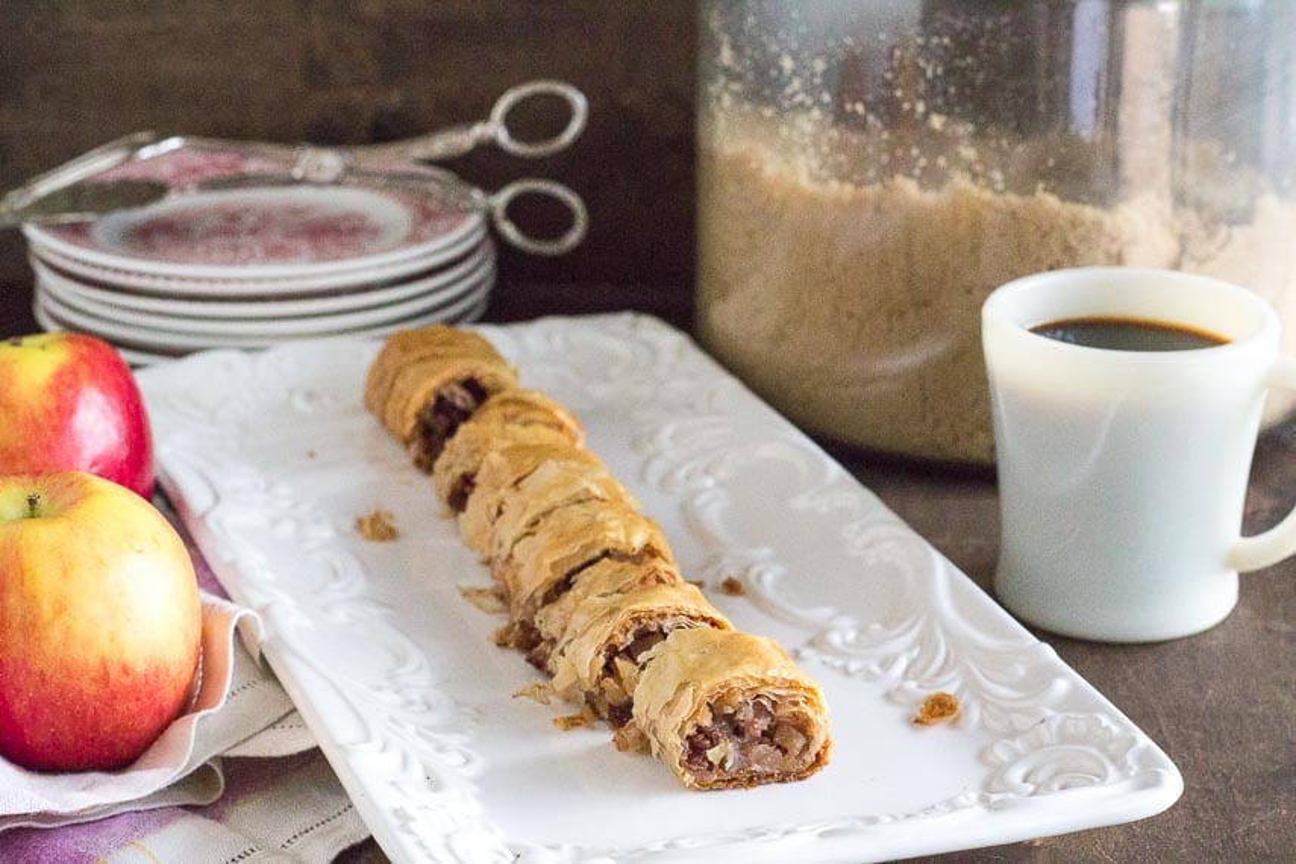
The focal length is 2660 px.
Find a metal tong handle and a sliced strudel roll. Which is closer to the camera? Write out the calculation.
Metal tong handle: at (488, 131), depth ≈ 99.5 cm
Sliced strudel roll: at (729, 710), depth ≈ 69.5 cm
Depths: 69.5 < 99.5
Answer: sliced strudel roll
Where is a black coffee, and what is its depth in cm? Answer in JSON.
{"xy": [1128, 335], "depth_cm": 79.8}
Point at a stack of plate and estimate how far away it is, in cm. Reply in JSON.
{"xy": [256, 264], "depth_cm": 96.6}
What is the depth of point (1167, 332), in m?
0.797
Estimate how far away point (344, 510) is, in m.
0.847
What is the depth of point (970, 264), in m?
0.837
